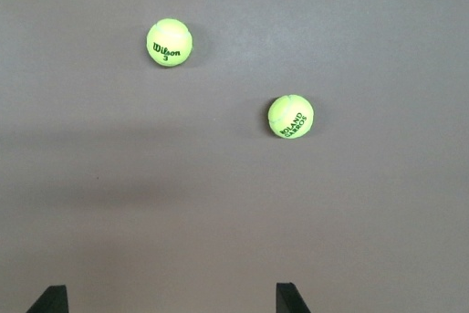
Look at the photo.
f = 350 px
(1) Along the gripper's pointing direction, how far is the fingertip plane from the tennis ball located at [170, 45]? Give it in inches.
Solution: 14.4
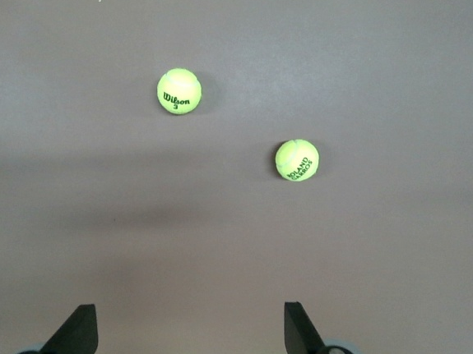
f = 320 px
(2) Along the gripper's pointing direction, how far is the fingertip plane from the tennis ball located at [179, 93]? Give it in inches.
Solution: 12.9
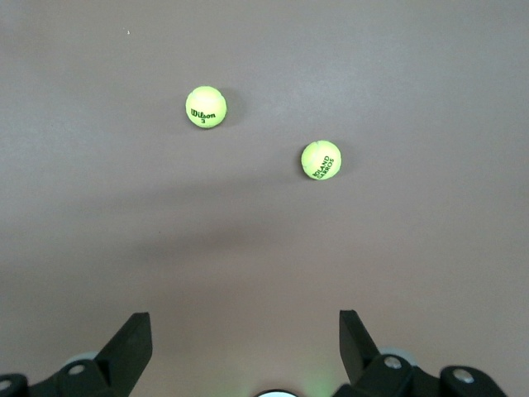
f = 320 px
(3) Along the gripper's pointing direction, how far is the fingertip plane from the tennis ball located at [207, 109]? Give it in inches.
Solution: 14.9
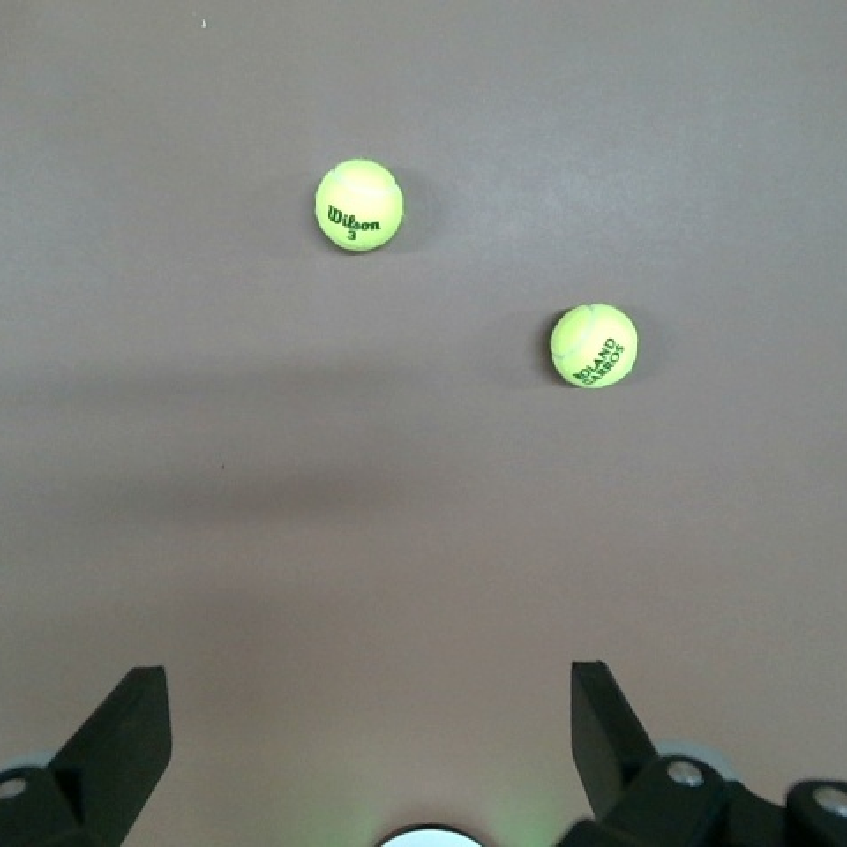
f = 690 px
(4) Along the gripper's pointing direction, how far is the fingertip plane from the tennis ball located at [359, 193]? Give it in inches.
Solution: 14.4
